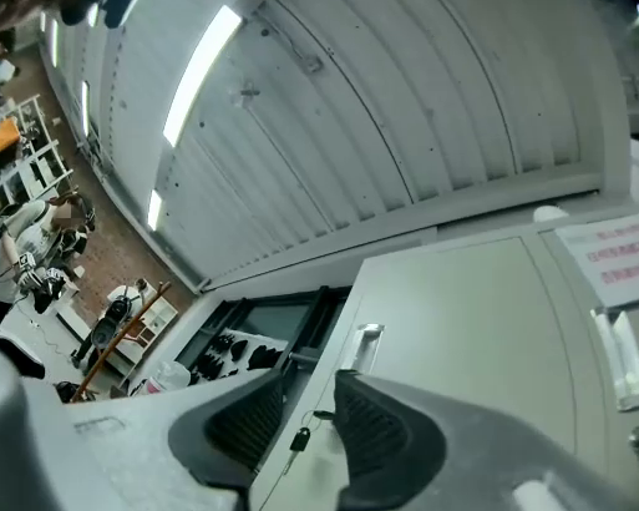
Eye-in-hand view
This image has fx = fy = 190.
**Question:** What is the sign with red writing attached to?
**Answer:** The sign is on the pale cabinet.

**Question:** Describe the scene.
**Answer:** A tilted wide-angle view shows a pale cabinet with a metal handle, with dark gripper fingers in the foreground. A ribbed white ceiling with bright strip lights fills the upper part. On the left are people, white furniture and a brown floor.

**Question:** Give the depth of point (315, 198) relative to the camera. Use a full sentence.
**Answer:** Measured from the camera, point (315, 198) is 1.61 metres away.

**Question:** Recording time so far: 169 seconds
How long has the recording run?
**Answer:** 169 seconds

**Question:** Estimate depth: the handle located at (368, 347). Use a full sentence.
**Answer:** From the viewpoint of this photo, the handle located at (368, 347) is 0.23 metres away.

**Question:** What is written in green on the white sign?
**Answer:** The writing on the white sign is red or pink, not green.

